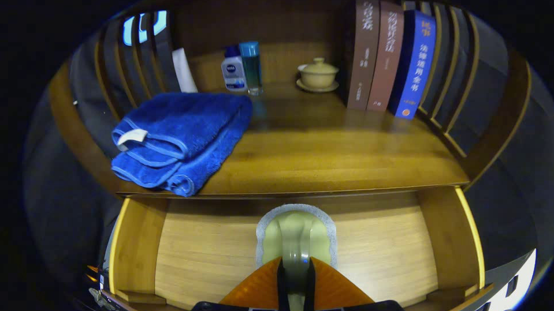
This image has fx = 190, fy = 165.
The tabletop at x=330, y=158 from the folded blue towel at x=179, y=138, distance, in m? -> 0.180 meters.
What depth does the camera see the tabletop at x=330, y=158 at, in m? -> 0.223 meters.
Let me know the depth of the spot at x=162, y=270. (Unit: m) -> 0.237 meters.
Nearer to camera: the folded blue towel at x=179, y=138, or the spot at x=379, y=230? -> The folded blue towel at x=179, y=138.
